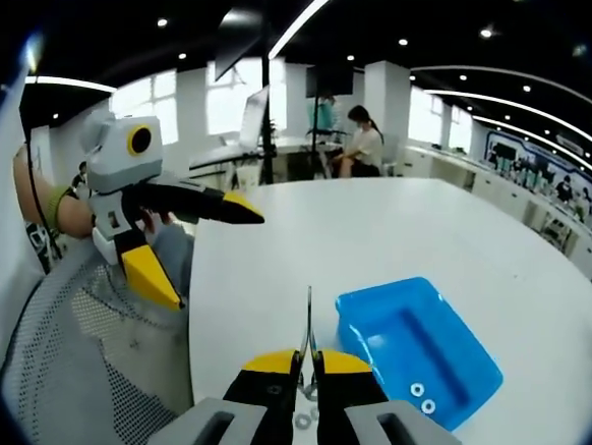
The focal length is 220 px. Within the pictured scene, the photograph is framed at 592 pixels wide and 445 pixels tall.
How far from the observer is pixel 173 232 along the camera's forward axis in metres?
0.774

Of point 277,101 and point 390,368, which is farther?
point 277,101

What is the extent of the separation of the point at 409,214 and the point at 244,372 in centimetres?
56.8

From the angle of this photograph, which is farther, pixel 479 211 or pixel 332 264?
pixel 479 211

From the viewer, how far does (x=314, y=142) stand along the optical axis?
179.3 cm

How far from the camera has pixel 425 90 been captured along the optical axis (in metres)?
3.805

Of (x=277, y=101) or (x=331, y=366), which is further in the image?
(x=277, y=101)

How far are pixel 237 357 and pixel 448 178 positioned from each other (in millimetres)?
3513

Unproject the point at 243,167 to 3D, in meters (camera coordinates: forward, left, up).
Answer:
(0.616, 0.156, 0.165)

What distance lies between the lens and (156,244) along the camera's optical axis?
698 millimetres

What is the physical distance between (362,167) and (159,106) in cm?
375.3

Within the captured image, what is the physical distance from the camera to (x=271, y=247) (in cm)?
38.0

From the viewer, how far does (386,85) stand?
2953mm

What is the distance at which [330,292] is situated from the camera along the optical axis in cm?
27.9

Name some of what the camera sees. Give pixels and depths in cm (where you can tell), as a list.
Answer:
- tweezers [309,333]
- blue container [385,291]: 21.4 cm

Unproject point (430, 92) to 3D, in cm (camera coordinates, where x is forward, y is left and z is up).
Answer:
(381.5, -321.1, 334.5)

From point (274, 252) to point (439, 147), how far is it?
594.8 cm

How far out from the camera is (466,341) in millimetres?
138
